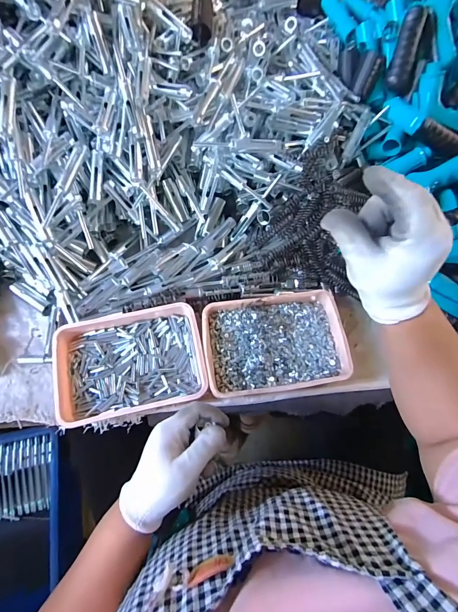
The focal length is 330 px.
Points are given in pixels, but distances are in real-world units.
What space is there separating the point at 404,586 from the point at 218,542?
15.4 cm

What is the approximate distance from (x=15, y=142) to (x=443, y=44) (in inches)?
26.14

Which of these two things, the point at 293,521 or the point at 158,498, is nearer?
the point at 293,521

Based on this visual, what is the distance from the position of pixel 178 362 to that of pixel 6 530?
577mm

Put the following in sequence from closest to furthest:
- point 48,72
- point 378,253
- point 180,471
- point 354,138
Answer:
1. point 378,253
2. point 180,471
3. point 48,72
4. point 354,138

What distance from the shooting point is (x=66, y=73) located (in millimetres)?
484

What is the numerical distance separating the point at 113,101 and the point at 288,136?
0.267 m

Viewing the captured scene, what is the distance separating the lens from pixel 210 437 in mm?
324

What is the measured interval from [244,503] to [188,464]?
5.08 inches

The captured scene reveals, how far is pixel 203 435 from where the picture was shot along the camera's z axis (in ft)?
1.068

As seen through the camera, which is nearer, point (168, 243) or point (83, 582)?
point (83, 582)

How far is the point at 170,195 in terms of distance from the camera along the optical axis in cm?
52.2

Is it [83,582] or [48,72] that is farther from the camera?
[48,72]

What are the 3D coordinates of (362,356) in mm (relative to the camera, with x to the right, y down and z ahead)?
(209, 79, 513)

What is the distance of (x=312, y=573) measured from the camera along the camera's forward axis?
234 mm

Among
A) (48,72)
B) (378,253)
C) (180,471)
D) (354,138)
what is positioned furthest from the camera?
(354,138)

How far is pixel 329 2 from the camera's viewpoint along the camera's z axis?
0.606 metres

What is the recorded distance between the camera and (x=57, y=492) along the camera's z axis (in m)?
0.571

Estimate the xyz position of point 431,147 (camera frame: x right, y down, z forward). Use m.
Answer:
(0.323, -0.253, 0.523)

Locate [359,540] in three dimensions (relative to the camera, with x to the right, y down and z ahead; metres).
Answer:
(0.103, 0.184, 0.257)

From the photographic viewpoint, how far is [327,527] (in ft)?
0.910

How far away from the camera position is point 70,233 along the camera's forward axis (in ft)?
1.642

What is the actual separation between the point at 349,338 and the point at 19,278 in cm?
53.6
